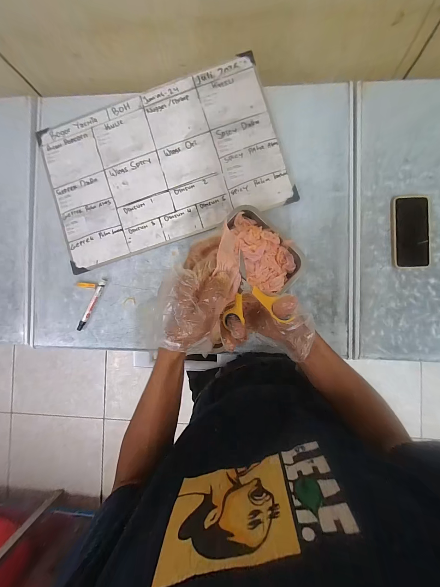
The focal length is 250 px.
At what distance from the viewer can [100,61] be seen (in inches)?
31.29

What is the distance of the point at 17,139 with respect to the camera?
690 mm

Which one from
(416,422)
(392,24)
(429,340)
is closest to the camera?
(429,340)

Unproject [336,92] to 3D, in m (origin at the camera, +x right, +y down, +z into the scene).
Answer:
(0.287, -0.496, 0.609)

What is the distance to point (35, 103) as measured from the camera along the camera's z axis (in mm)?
672

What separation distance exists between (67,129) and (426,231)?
92.4cm

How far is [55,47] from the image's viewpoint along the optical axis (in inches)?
29.00

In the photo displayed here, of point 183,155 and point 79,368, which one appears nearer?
point 183,155

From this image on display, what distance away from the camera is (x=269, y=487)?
23.6 centimetres

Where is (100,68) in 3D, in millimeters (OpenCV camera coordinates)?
(-393, -740, 810)

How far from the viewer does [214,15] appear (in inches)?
24.41

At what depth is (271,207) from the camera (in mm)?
583

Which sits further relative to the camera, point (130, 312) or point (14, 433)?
point (14, 433)

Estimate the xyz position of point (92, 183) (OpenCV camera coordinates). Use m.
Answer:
(-0.331, -0.284, 0.639)

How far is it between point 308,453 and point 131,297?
0.511 metres

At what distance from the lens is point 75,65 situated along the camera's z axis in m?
0.788

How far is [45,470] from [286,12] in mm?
2425

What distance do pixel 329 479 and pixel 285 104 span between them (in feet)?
2.437

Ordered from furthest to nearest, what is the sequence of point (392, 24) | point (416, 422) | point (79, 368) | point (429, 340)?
point (79, 368) → point (416, 422) → point (392, 24) → point (429, 340)

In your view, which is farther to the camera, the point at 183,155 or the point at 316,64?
the point at 316,64

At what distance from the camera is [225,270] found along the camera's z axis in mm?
310

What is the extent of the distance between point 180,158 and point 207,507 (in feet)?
2.203

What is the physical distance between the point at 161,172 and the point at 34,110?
409 mm
